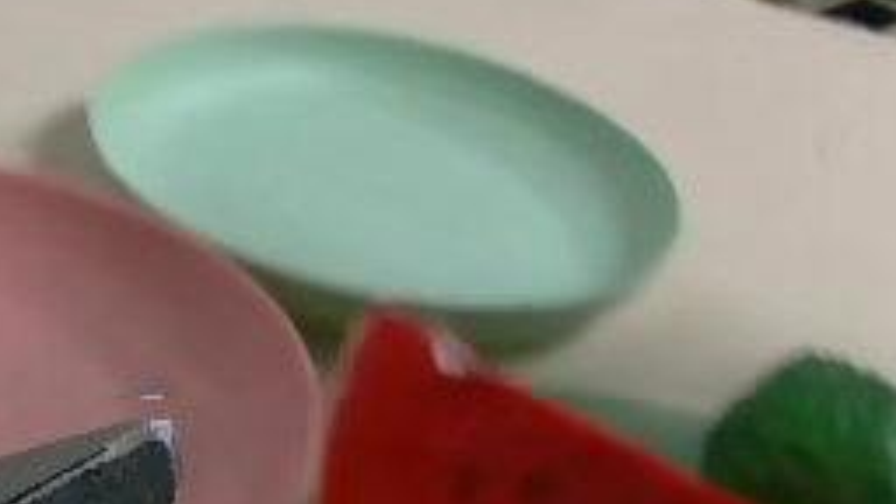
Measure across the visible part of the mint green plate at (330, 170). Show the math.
Physical size ≈ 18.5 cm
Opposite edges: (87, 116), (671, 246)
Apparent size = √((671 − 87)² + (246 − 116)²) = 598 px
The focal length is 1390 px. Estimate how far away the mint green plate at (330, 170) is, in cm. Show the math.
Distance from the camera = focal length × physical size ÷ apparent size = 1390 × 18.5 ÷ 598 = 43.0 cm
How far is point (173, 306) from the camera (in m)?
0.358
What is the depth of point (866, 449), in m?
0.305
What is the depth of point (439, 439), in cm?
24.1
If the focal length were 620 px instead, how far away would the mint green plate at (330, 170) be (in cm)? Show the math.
Distance from the camera = focal length × physical size ÷ apparent size = 620 × 18.5 ÷ 598 = 19.2 cm
